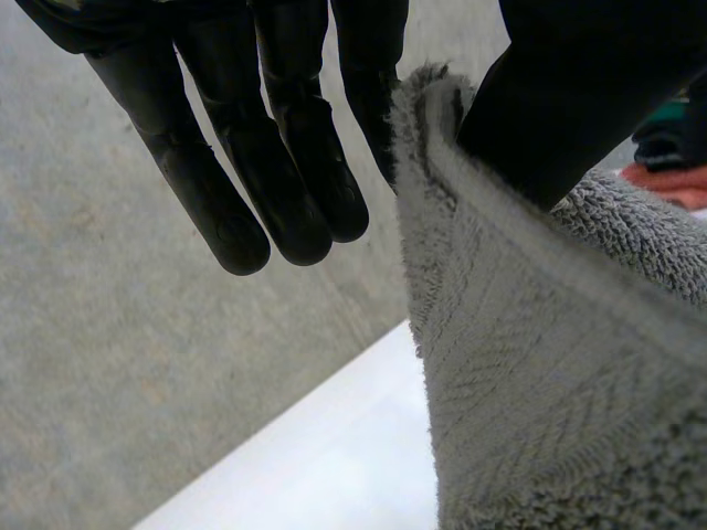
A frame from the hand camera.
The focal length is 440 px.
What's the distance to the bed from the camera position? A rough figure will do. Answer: This photo doesn't show any bed.
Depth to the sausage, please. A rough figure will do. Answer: I can't see the sausage here.
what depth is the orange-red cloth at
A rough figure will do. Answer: 618 millimetres
